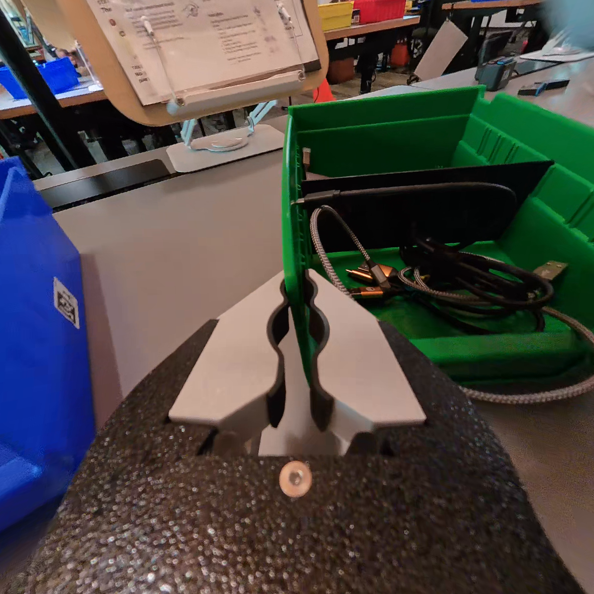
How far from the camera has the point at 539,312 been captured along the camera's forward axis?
7.43 inches

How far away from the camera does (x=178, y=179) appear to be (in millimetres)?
439

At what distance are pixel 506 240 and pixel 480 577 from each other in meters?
0.279

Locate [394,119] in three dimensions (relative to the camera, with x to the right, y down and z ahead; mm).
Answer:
(111, -202, 301)

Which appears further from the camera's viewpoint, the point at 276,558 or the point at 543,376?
the point at 543,376

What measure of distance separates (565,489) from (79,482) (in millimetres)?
208

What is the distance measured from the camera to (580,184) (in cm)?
18.1

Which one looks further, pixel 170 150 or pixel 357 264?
pixel 170 150

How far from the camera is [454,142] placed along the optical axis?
31.2cm

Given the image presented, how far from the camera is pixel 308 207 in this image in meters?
0.203

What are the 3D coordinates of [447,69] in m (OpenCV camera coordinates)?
(1.595, -2.415, 2.807)

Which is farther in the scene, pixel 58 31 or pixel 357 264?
pixel 58 31

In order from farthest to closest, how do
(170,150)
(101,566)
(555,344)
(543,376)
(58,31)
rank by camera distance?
(58,31), (170,150), (543,376), (555,344), (101,566)

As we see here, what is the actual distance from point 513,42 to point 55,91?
600.4 centimetres

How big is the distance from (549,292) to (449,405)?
157 mm

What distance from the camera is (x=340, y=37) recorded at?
1545 millimetres

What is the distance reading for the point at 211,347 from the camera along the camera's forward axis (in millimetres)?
85

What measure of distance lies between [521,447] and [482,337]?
73 mm

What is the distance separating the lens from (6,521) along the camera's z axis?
0.122 meters

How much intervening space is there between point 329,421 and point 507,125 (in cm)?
32.0

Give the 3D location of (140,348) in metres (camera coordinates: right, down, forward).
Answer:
(-0.129, 0.042, 0.216)

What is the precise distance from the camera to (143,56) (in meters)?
0.329

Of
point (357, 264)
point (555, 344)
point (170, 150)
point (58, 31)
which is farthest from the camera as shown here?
point (58, 31)
